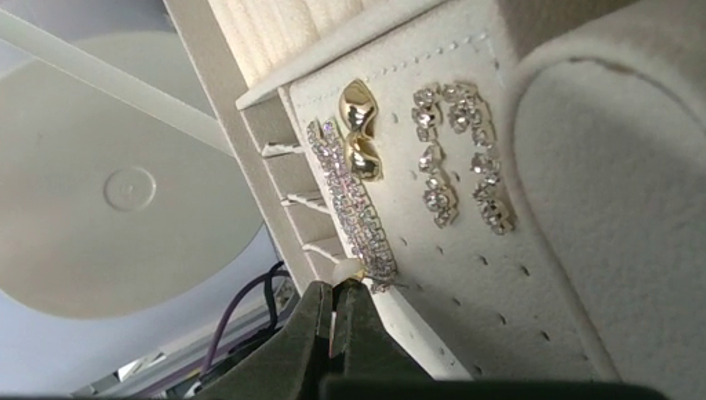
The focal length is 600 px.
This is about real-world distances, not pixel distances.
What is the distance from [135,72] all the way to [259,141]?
0.761 ft

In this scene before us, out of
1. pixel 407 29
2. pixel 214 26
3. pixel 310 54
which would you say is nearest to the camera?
pixel 407 29

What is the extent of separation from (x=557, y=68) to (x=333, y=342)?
0.209 ft

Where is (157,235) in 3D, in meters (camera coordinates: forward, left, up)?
(0.479, 0.155, -0.028)

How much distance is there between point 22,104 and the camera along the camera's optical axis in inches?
15.40

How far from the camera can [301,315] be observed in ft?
0.383

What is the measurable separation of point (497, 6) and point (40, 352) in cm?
82.8

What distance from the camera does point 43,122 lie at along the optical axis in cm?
40.2

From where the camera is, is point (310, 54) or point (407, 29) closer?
point (407, 29)

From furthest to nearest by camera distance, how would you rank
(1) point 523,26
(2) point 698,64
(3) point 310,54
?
(3) point 310,54 > (1) point 523,26 > (2) point 698,64

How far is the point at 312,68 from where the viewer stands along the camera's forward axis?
142mm

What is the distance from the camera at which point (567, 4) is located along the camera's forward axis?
2.84 inches

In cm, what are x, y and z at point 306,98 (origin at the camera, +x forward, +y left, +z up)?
(15.8, 1.2, 2.6)

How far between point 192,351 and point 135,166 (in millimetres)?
488

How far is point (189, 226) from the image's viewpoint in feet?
1.608

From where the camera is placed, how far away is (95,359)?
0.803m

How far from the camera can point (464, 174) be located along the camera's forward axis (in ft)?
0.329

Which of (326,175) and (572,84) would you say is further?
(326,175)

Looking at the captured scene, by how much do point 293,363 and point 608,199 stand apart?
55 millimetres

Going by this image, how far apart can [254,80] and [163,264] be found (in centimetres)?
31.2

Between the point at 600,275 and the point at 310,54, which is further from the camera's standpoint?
the point at 310,54

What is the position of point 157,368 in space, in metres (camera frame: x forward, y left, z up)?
(0.852, 0.279, -0.242)

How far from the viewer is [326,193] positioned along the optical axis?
6.74 inches
